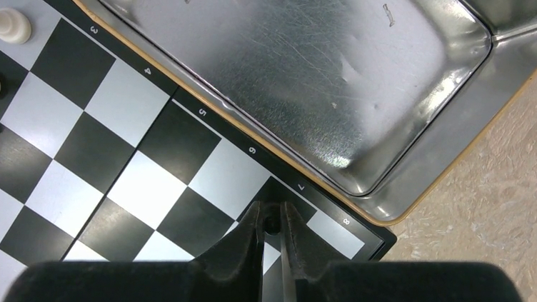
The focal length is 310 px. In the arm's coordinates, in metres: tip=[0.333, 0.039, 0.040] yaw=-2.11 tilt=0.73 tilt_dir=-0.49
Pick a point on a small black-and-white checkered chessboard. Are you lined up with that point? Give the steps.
Small black-and-white checkered chessboard: pixel (117, 176)
Where the gripper would land, going straight down: (274, 200)
Error right in the picture ≈ -0.082 m
Error up in the picture ≈ 0.013 m
Picture right, in the arm's axes = (cos(yaw), sin(yaw)) = (cos(-2.11), sin(-2.11)) = (-0.513, -0.858)
Picture up, in the arm's axes = (-sin(yaw), cos(yaw)) = (0.858, -0.513)
Move = error right × picture right + error up × picture up = -0.082 × (-0.513, -0.858) + 0.013 × (0.858, -0.513) = (0.053, 0.064) m
New position = tip + move = (0.333, 0.039) + (0.053, 0.064) = (0.386, 0.103) m
Distance to move = √(0.053² + 0.064²) = 0.083 m
Lined up (within 0.02 m)? 0.083 ≥ 0.02, so no
